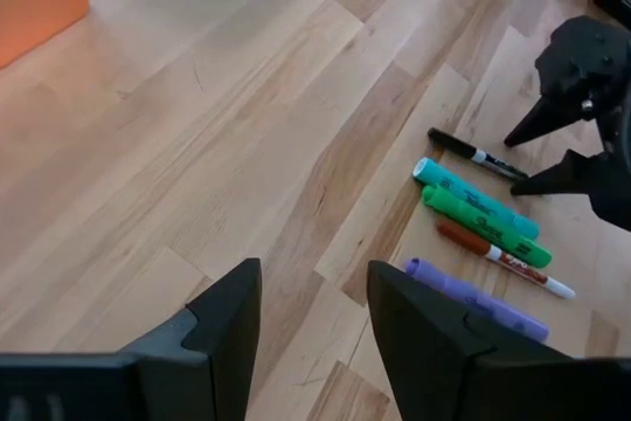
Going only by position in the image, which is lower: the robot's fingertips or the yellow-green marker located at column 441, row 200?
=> The robot's fingertips.
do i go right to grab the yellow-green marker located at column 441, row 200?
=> Yep.
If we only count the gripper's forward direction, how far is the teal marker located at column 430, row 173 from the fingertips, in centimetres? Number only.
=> 20.9
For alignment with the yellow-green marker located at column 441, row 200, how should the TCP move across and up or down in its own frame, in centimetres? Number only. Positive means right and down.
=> [11.4, 3.9]
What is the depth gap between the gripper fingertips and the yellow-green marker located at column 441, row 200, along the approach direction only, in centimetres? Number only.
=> 19.5
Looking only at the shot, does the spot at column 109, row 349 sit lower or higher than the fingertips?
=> Lower.
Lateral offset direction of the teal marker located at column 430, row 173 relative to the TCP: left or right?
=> right
